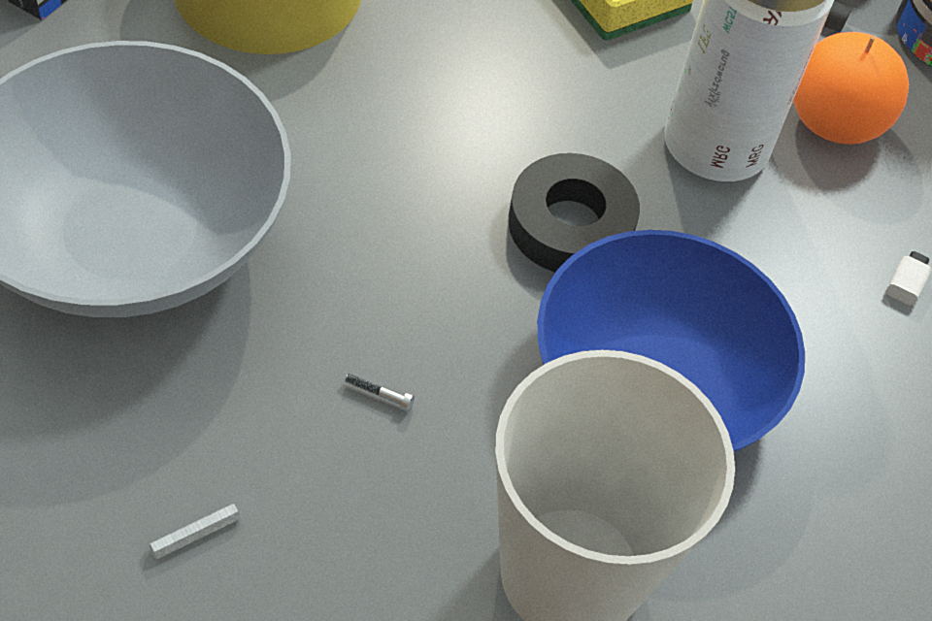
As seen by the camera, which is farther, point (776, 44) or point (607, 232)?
point (607, 232)

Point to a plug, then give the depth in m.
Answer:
(910, 277), 0.706 m

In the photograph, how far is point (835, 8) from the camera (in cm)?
81.3

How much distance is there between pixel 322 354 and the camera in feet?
2.171

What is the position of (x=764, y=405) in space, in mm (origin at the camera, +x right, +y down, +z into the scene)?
(143, 45, 645)

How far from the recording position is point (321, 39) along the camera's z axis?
77.9cm

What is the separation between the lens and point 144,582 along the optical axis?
588 mm

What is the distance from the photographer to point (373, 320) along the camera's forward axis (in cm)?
67.5

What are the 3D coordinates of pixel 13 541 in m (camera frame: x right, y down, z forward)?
(-0.199, 0.102, 0.594)

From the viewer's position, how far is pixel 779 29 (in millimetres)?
645

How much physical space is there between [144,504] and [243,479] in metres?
0.045

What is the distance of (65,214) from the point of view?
0.691 metres

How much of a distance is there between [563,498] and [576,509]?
12 mm

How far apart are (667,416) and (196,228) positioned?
0.907 feet

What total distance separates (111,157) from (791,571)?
1.321ft

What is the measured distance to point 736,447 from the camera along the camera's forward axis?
1.998 feet

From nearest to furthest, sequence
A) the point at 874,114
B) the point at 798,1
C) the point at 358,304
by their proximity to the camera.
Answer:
the point at 798,1 → the point at 358,304 → the point at 874,114

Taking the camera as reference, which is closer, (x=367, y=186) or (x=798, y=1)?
(x=798, y=1)
